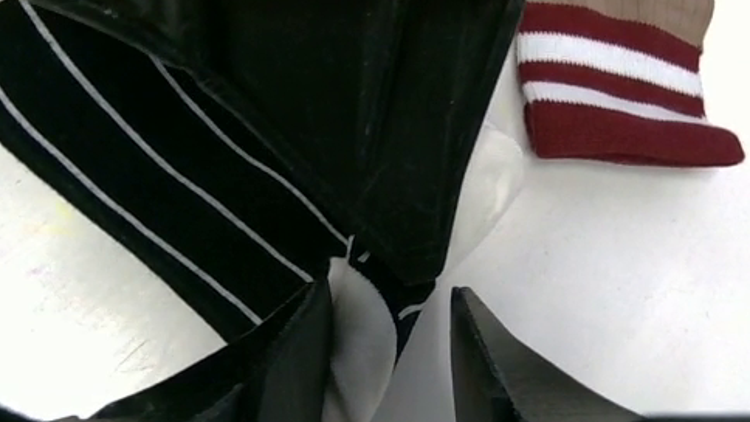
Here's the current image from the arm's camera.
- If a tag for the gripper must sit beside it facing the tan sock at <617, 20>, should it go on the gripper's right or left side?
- Right.
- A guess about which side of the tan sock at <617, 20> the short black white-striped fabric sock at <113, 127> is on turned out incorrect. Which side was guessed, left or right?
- Right.
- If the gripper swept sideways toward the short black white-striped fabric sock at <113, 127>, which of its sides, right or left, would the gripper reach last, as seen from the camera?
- Left.
